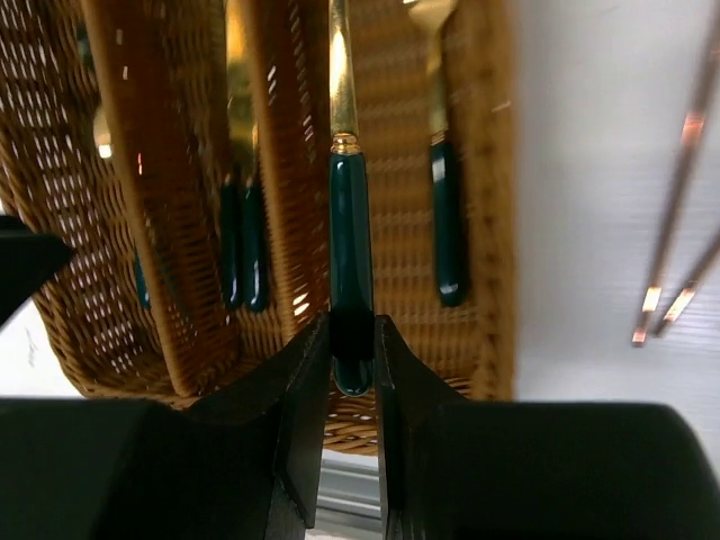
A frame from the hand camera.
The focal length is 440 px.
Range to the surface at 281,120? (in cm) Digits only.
20

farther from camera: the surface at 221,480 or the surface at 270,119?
surface at 270,119

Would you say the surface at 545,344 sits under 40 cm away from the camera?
Yes

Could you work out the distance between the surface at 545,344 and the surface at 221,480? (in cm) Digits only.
22

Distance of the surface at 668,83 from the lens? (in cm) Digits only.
19

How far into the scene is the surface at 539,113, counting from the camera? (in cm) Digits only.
21

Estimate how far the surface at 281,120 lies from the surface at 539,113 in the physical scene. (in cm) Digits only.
12

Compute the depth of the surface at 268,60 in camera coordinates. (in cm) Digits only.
19

